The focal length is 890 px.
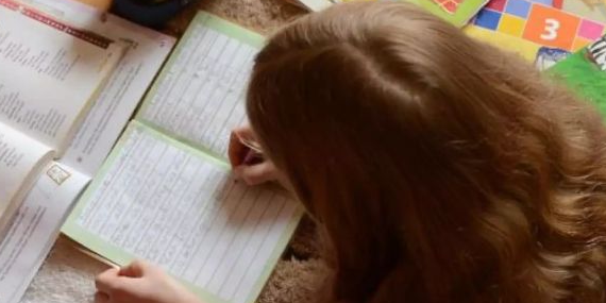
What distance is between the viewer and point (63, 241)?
2.77ft

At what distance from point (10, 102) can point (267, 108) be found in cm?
45

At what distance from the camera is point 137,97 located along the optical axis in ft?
2.93

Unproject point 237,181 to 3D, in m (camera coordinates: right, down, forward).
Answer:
(-0.06, 0.03, 0.85)

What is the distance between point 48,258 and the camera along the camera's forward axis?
839mm

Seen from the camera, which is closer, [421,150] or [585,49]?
[421,150]

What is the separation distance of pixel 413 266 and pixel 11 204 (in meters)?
0.45

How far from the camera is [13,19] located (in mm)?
923

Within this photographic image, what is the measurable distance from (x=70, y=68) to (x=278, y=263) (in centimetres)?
29

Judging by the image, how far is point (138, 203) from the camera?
2.79 ft

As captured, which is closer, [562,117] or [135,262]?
[562,117]

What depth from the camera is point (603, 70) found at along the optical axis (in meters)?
0.85

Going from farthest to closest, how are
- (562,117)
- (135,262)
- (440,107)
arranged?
(135,262)
(562,117)
(440,107)

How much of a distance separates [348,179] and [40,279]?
1.44ft

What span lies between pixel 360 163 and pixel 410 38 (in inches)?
2.9

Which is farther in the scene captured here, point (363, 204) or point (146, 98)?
point (146, 98)

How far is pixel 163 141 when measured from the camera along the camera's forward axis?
0.87 meters

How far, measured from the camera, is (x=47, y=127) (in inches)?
34.4

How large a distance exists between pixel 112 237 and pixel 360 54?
0.43 meters

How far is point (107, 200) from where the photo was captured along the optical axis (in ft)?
2.79

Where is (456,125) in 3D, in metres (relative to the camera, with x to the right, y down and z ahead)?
(0.08, -0.01, 0.49)

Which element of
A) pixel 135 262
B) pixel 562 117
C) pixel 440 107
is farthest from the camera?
pixel 135 262

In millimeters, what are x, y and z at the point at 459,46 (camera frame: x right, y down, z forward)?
(90, -60, 510)
